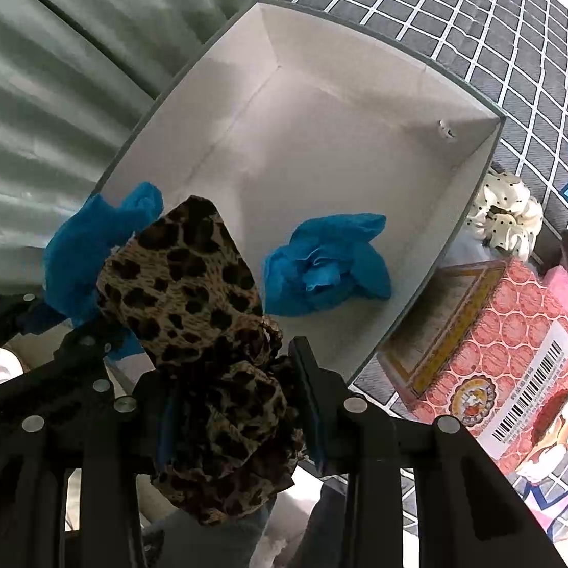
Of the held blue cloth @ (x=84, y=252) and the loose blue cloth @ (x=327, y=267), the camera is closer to the held blue cloth.
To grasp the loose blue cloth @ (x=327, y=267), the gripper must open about 3 inches.
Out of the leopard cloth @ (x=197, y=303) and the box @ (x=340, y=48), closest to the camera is the leopard cloth.
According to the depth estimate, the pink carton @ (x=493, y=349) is 3 inches from the camera.
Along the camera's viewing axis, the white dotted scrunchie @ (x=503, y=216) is 7 inches out.
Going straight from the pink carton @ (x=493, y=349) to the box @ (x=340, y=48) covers 9 inches.
